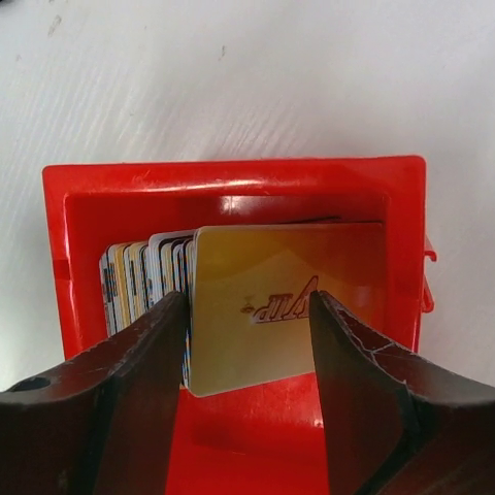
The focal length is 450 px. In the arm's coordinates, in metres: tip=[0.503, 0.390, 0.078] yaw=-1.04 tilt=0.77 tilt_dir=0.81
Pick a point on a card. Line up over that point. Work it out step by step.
Card: at (264, 263)
Spot straight below the gripper: (246, 299)
Error right in the picture ≈ 0.007 m
Error up in the picture ≈ 0.013 m
Picture right, in the arm's axes = (cos(yaw), sin(yaw)) = (cos(-1.04), sin(-1.04)) = (0.506, -0.862)
Picture up, in the arm's axes = (-sin(yaw), cos(yaw)) = (0.862, 0.506)
Move = error right × picture right + error up × picture up = 0.007 × (0.506, -0.862) + 0.013 × (0.862, 0.506) = (0.015, 0.001) m
Target = tip + move = (0.503, 0.390) + (0.015, 0.001) = (0.518, 0.391) m
Distance to move = √(0.015² + 0.001²) = 0.015 m
Lined up to begin with (within 0.02 m)? 0.015 < 0.02, so yes
